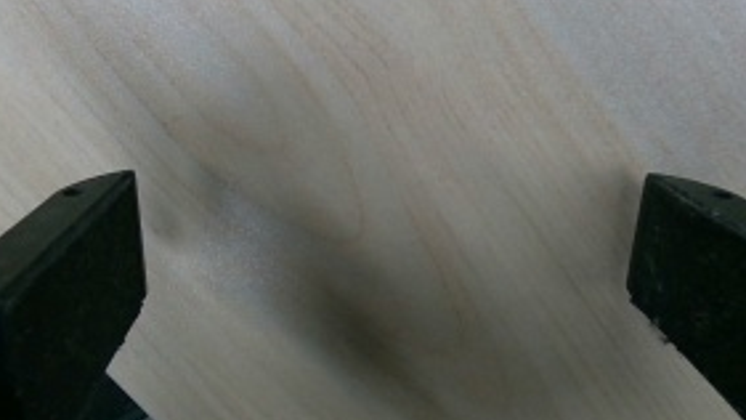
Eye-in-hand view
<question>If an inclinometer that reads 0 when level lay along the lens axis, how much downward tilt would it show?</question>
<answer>~69 degrees</answer>
